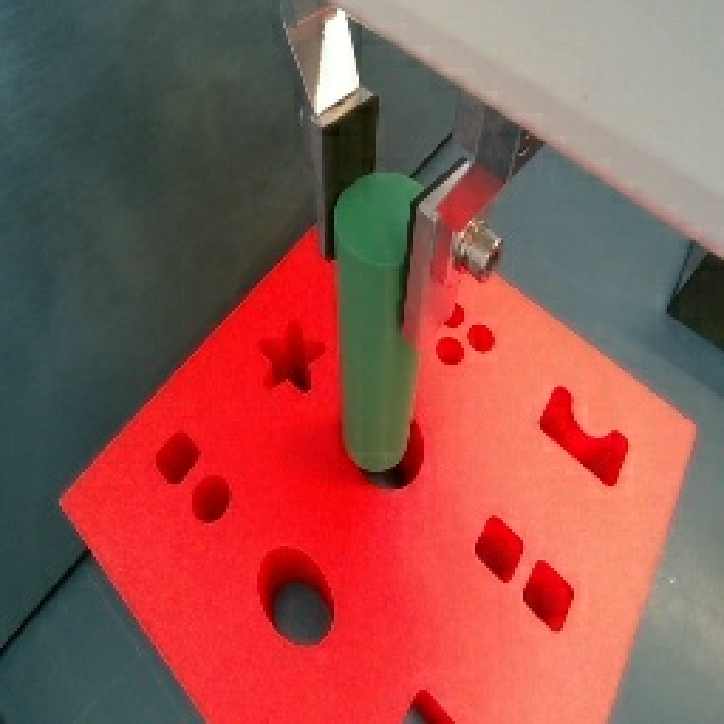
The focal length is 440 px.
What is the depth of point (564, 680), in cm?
18.0
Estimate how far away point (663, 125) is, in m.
0.057
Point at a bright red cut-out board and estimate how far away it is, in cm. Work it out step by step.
Pixel: (510, 581)
Opposite edges: (116, 440), (650, 576)
Span in the image = √((650 − 116)² + (576 − 440)²) = 551 px
True span ≈ 25.8 cm
Distance from the camera = focal length × true span / span in the image = 440 × 25.8 / 551 = 20.6 cm
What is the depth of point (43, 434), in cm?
22.5
